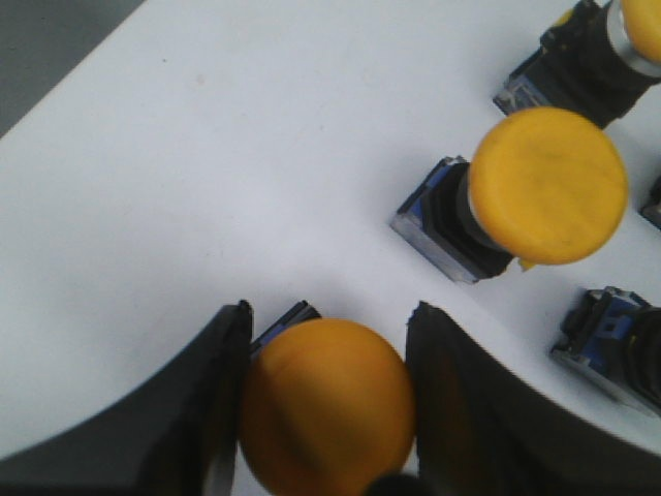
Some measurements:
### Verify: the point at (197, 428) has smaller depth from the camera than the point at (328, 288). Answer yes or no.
Yes

